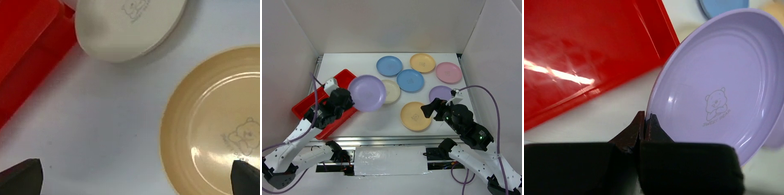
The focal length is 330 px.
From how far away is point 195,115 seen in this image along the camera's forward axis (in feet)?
1.343

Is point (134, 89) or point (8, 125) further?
point (8, 125)

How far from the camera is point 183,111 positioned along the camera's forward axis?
16.17 inches

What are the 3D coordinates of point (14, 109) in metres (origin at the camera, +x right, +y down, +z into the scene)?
(-0.203, 0.022, 0.597)

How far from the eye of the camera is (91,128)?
499mm

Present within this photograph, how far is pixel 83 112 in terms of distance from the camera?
51.6 cm

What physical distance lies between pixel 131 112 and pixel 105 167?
85mm

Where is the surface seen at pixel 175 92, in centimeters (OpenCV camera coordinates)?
(5.6, -0.6, 40.9)

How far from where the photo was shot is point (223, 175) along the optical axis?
36.9cm

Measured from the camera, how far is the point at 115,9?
1.772ft

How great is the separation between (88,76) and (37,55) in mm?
85

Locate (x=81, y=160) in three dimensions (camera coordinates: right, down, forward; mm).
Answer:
(-71, 93, 492)

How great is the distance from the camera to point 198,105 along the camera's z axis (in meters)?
0.411

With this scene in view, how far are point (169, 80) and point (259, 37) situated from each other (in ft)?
0.408

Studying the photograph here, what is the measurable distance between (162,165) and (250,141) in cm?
10.4

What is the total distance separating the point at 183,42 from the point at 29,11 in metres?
0.352

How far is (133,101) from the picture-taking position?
47.1 centimetres

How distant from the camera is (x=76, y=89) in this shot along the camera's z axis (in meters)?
0.538

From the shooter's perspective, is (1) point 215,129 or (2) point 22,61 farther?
(2) point 22,61

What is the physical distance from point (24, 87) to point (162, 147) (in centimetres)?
28.9

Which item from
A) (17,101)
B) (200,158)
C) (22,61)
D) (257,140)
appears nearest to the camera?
(257,140)

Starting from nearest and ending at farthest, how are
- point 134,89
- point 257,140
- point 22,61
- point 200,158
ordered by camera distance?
1. point 257,140
2. point 200,158
3. point 134,89
4. point 22,61

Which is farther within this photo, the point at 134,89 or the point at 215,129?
the point at 134,89
